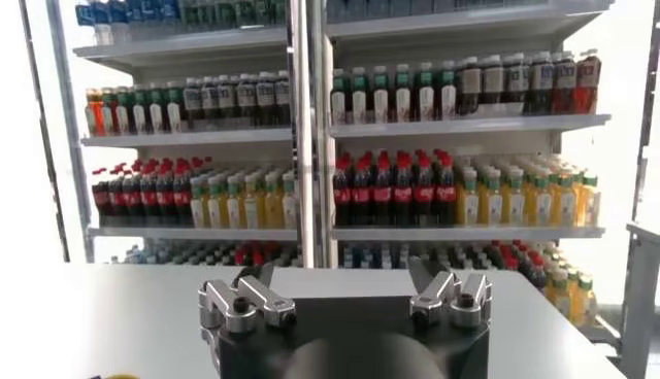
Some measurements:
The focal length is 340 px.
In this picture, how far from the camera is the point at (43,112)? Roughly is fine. 119 centimetres
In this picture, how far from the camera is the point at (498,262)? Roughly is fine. 116 centimetres
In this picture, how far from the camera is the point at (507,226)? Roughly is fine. 108 centimetres
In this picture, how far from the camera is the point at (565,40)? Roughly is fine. 130 centimetres
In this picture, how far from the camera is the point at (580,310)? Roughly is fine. 105 centimetres
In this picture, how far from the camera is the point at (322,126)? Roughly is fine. 114 centimetres
